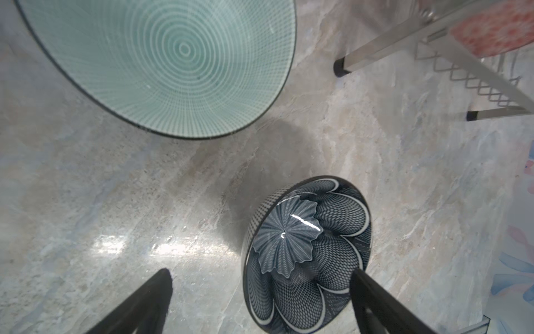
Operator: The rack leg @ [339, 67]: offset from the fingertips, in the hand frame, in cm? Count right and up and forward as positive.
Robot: (7.9, 9.0, 14.8)
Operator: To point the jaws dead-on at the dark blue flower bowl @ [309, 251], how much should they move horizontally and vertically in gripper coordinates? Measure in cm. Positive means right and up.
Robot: (4.7, -6.2)
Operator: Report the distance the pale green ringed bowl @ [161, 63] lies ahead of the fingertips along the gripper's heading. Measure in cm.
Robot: 7.6
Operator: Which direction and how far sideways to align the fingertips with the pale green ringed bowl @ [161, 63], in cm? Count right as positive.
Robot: -6.4
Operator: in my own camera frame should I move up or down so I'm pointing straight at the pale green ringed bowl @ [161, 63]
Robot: up
